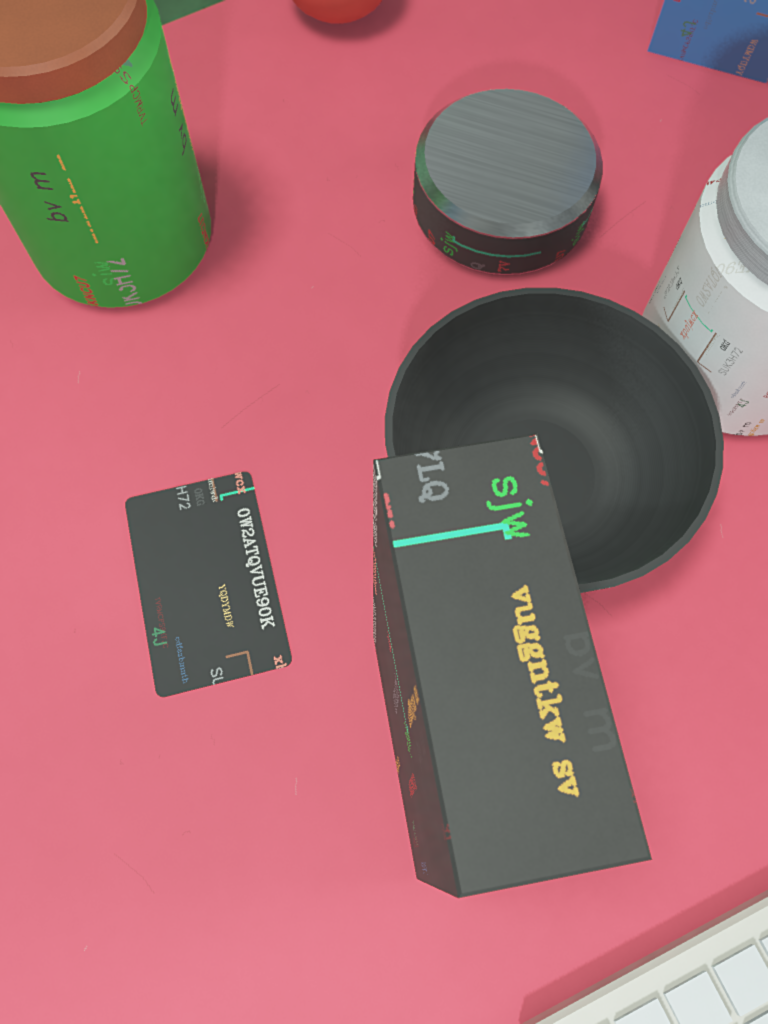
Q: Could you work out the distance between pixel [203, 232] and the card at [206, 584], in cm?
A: Around 16.2 centimeters, point to point.
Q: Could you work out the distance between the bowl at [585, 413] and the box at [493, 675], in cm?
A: Around 22.9 centimeters, point to point.
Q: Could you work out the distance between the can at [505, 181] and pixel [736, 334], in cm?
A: Around 12.9 centimeters, point to point.
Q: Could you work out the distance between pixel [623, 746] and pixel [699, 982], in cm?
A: Around 8.1 centimeters, point to point.
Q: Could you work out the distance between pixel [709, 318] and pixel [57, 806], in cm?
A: Around 30.3 centimeters, point to point.
